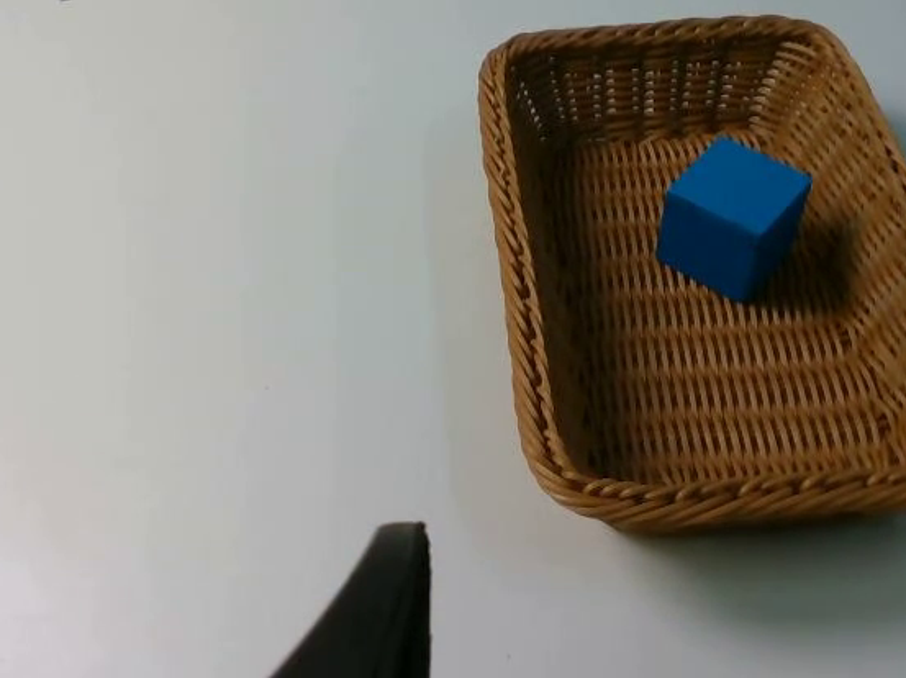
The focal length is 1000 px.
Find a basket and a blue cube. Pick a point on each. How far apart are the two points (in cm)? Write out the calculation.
Basket: pixel (677, 408), depth ≈ 46.8 cm
Blue cube: pixel (736, 203), depth ≈ 47.4 cm
Gap in the image plane ≈ 10.0 cm
Depth gap = 47.4 - 46.8 = 0.6 cm
Total distance = √(gap in the image plane² + depth gap²) = √(10.0² + 0.6²) = 10.0 cm
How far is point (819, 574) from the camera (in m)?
0.422
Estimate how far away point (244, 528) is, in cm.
44.3
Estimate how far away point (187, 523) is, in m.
0.446
